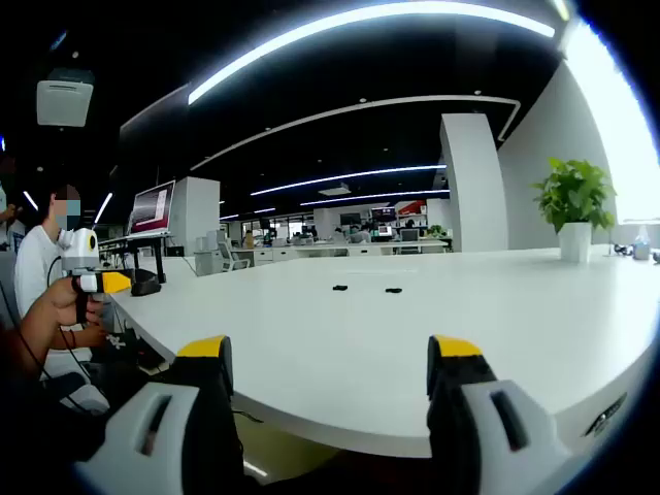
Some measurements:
Can you tell me whether the spot at (321, 177) or the spot at (188, 329) is closer to the camera?
A: the spot at (188, 329) B: the spot at (321, 177)
A: the spot at (188, 329)
Need depth of the spot at (374, 411) from the camera.
A: 0.2 feet B: 0.1 feet C: 0.4 feet
C: 0.4 feet
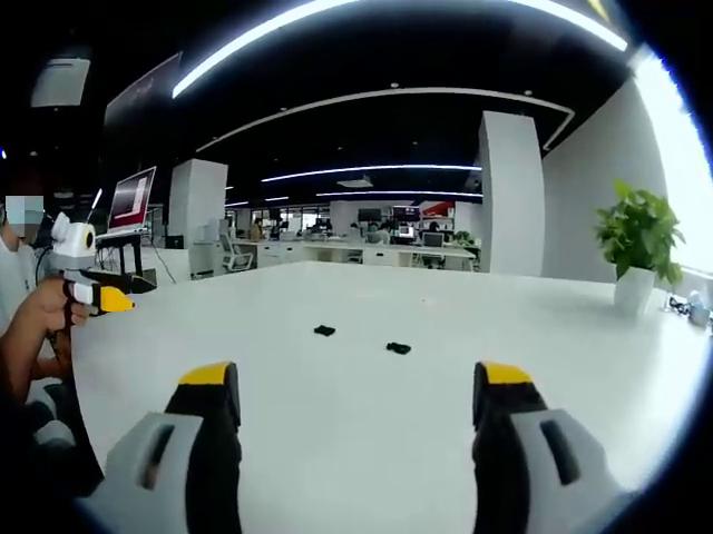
Can you tell me whether the spot at (391, 455) or the spot at (496, 310) is closer to the camera?
A: the spot at (391, 455) B: the spot at (496, 310)
A: the spot at (391, 455)
Need depth of the spot at (502, 289) from the camera.
A: 2.1 feet B: 4.4 feet
A: 2.1 feet
